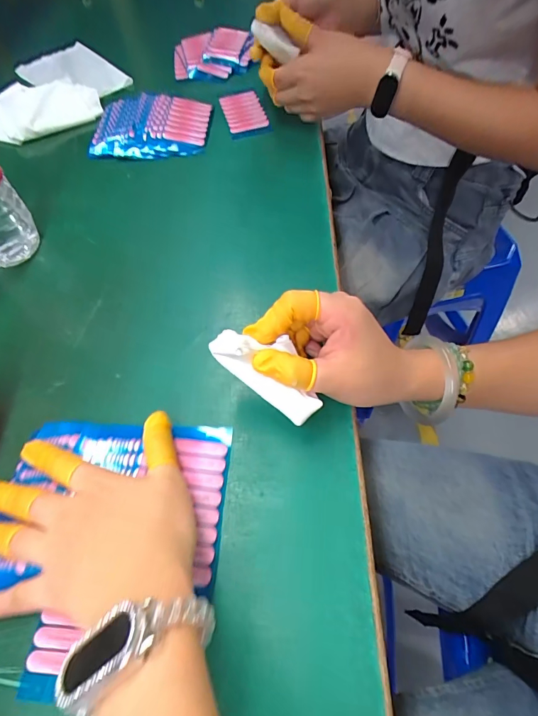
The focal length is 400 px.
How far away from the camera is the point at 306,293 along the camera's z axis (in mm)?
254

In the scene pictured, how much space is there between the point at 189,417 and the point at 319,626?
163 millimetres

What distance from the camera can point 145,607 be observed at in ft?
0.544

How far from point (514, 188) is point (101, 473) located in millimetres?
648

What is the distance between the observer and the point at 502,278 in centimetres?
74.9

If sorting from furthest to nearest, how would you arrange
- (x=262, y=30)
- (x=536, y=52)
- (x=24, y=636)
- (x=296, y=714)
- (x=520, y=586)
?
1. (x=262, y=30)
2. (x=536, y=52)
3. (x=520, y=586)
4. (x=24, y=636)
5. (x=296, y=714)

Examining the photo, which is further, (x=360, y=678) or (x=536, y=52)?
(x=536, y=52)

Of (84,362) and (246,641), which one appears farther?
(84,362)

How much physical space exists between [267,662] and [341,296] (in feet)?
0.728

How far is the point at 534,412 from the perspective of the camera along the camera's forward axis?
336 millimetres

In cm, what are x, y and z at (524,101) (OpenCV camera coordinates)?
(26.1, -26.2, 40.3)

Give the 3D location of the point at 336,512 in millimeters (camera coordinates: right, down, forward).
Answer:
(45, 104, 266)

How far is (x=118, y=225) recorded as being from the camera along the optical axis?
1.442 ft

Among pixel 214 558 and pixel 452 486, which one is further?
pixel 452 486

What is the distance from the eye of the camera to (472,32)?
0.405 m

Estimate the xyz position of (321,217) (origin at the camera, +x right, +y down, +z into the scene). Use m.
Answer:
(0.064, -0.171, 0.479)

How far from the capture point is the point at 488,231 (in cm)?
61.7

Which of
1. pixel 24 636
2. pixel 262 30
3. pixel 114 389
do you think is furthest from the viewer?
pixel 262 30

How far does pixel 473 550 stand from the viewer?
397mm

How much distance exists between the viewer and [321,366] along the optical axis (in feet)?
0.849

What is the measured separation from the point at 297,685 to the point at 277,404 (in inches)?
6.27

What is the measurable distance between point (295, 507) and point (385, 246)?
0.426 meters

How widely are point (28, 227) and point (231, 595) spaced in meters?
0.410
